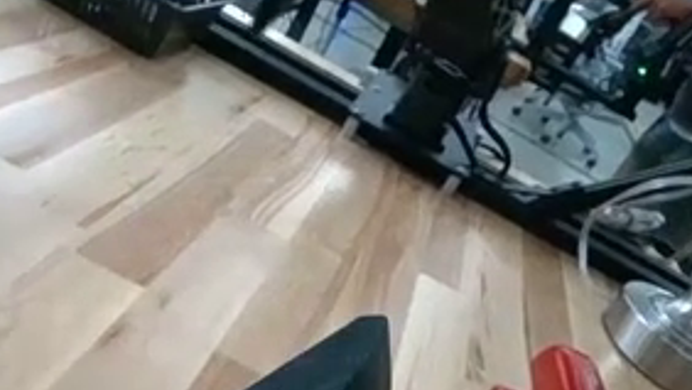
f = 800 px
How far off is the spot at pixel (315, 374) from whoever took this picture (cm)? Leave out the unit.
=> 8.7
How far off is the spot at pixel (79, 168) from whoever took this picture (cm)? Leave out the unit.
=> 49.2
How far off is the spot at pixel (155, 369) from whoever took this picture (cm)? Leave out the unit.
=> 37.1
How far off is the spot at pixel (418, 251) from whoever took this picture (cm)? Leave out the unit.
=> 61.2
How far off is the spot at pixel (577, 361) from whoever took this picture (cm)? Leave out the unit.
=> 42.1
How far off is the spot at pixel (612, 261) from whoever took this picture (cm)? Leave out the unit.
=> 77.1
